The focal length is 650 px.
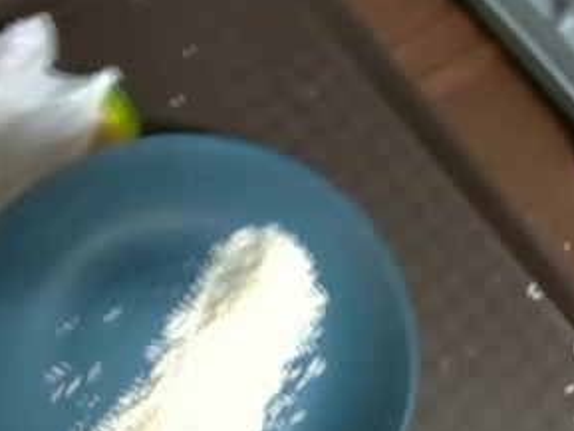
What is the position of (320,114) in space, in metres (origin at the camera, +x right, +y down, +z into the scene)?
(0.021, -0.059, 0.386)

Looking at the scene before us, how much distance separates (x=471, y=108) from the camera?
0.405 meters

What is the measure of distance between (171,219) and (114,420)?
0.101 metres

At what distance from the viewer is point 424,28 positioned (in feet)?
1.381

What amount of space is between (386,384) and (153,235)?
0.139m

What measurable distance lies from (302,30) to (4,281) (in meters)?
0.220

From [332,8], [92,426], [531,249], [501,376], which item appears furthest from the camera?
[332,8]

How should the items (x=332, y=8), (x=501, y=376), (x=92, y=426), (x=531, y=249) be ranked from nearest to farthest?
1. (x=92, y=426)
2. (x=501, y=376)
3. (x=531, y=249)
4. (x=332, y=8)

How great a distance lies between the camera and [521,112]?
40.9cm

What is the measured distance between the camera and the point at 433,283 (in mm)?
358

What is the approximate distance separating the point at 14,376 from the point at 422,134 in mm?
253

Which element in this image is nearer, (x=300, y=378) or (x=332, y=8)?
(x=300, y=378)

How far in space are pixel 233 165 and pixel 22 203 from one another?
0.094 meters

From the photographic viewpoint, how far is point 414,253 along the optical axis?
0.363 m

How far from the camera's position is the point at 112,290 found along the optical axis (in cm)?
33.4

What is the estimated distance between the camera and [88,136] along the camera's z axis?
339mm

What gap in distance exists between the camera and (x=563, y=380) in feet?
1.136

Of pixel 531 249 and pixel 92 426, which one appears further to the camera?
pixel 531 249

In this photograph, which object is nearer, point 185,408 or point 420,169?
point 185,408

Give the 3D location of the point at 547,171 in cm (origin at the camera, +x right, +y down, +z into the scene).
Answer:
(16.6, -2.8, 39.6)

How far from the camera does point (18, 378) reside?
1.015 ft

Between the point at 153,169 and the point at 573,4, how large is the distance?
0.245 m

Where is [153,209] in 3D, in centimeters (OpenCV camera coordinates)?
(-6.5, -0.2, 33.6)
